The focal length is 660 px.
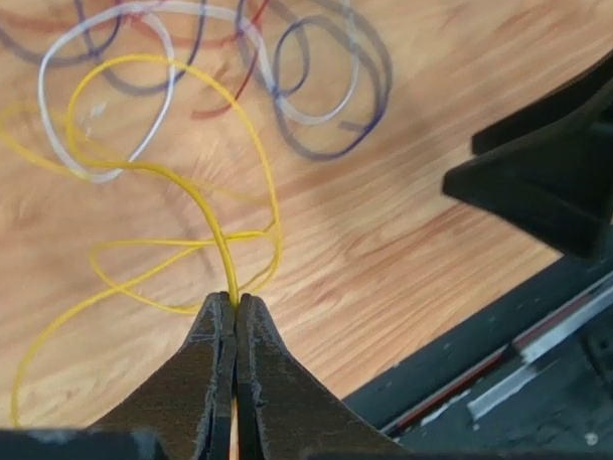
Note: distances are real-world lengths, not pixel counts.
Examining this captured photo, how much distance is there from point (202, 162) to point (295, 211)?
0.064m

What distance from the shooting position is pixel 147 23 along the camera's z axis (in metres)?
0.366

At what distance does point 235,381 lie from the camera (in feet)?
0.306

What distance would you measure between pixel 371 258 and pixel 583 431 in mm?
199

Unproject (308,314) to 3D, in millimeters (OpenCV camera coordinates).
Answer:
(0, 50, 392)

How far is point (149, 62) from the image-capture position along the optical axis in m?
0.364

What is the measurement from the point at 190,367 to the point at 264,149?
0.302 meters

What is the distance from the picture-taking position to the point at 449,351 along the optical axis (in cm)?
43.8

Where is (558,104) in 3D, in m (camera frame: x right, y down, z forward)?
(0.121, -0.061, 0.330)

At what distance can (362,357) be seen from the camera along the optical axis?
1.329 feet

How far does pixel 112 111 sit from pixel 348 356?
0.658 ft

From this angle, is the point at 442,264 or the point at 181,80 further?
the point at 442,264

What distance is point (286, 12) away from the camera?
0.405 m

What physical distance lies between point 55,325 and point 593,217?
262 millimetres

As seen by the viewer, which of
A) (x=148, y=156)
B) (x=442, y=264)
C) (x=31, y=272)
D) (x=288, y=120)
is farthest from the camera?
(x=442, y=264)

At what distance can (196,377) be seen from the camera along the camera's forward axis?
0.303 ft

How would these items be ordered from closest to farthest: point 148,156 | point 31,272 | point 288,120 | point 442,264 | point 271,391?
point 271,391
point 31,272
point 148,156
point 288,120
point 442,264

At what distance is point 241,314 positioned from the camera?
0.415 ft

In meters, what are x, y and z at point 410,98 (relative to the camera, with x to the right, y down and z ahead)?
(0.066, -0.086, 0.438)

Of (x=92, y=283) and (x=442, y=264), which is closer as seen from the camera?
(x=92, y=283)

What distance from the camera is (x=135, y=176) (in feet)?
1.165
